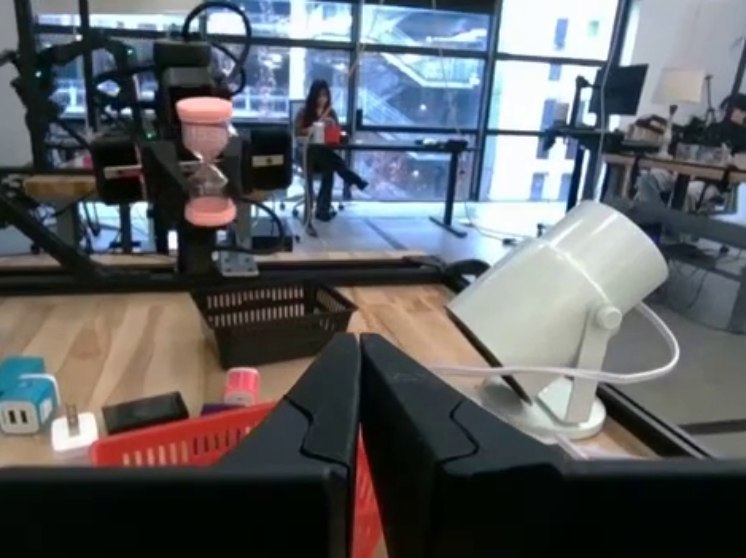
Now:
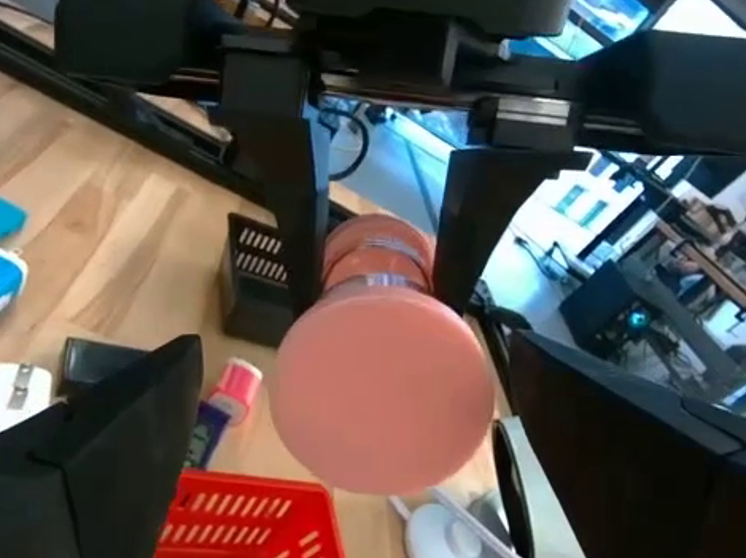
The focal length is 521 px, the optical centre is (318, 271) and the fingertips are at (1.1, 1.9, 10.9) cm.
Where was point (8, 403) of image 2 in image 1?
[69, 435]
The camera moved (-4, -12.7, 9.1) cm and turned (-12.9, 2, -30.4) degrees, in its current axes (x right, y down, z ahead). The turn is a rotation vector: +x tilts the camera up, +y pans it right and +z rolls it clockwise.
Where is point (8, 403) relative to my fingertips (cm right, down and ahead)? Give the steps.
Match in image 1: (69, 435)
Lens distortion: small
Without the rotation = (69, 435) rotated by (12.9, -2, 30.4) degrees = (32, 169)
Shift in y = 169 - 403 = -234 px
Pixels from centre = 169 - 271 = -102 px
Depth = (focal length · move down - pixels from centre · move ahead) / shift = (521 · (-12.7) - (-102) · 9.1) / (-234) = (-6616.7 - (-928.2)) / (-234) = -5688.5 / (-234) = 24.3 cm
Right of the camera = (x - centre x) · depth / focal length = (8 - 318) · 24.3 / 521 = -14.5 cm
Down from the camera = (y - centre y) · depth / focal length = (403 - 271) · 24.3 / 521 = 6.2 cm
From the fingertips = (right, down, depth) - fingertips = (-14.5, 6.2, 24.3) - (1.1, 1.9, 10.9) = (-15.6, 4.3, 13.4) cm
Is that point where the fingertips would close? no
